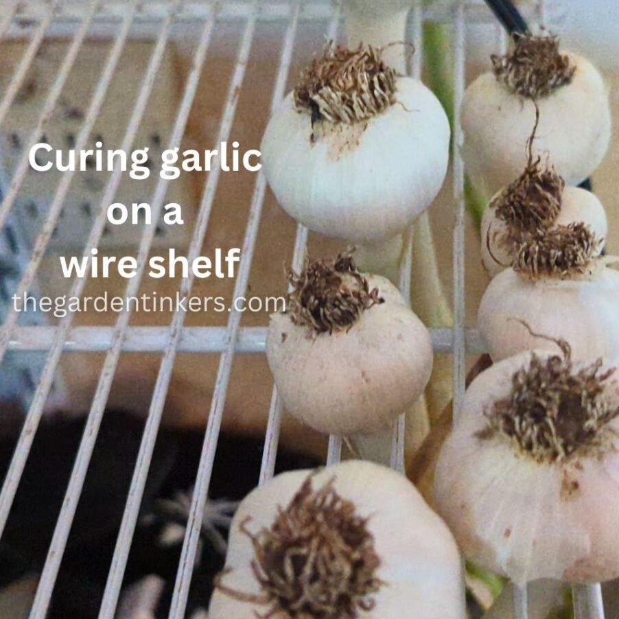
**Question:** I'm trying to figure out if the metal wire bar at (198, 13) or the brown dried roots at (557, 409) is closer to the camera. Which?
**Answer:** The brown dried roots.

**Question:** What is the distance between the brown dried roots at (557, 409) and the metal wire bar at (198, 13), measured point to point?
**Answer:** About 27.0 cm.

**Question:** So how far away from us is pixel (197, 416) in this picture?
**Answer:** About 53.2 cm.

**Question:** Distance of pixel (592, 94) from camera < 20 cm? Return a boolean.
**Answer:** False

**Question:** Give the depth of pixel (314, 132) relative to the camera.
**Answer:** It's 36.1 cm away.

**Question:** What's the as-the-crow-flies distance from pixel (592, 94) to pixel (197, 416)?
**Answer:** About 24.1 cm, straight-line.

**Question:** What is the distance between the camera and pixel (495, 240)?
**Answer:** It's 38.1 cm away.

